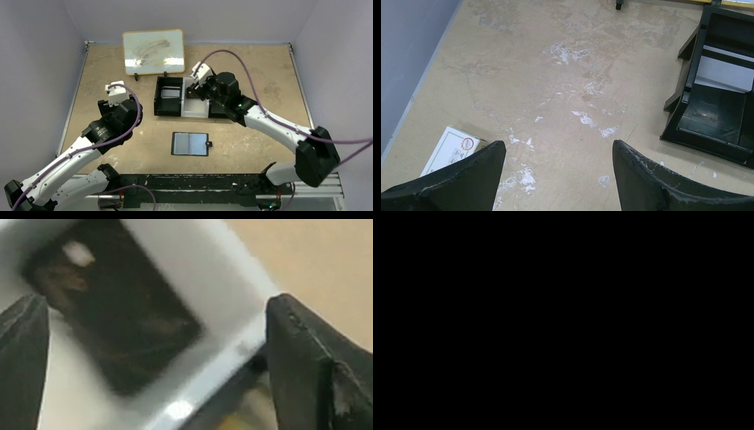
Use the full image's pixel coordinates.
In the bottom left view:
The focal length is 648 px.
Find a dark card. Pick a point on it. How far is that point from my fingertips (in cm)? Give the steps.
Where the fingertips would meet: at (157, 308), depth ~ 15.0 cm
Dark card: at (114, 300), depth ~ 33.3 cm
Ahead = object depth - fingertip depth = 33.3 - 15.0 = 18.3 cm
Right of the fingertips ~ -2.4 cm
Down from the fingertips ~ 1.6 cm
Straight-line distance = sqrt(ahead**2 + right**2 + down**2) = sqrt(18.3**2 + (-2.4)**2 + 1.6**2) = 18.5 cm
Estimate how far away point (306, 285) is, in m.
0.399
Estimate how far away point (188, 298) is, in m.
0.341
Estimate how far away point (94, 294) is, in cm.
33.1
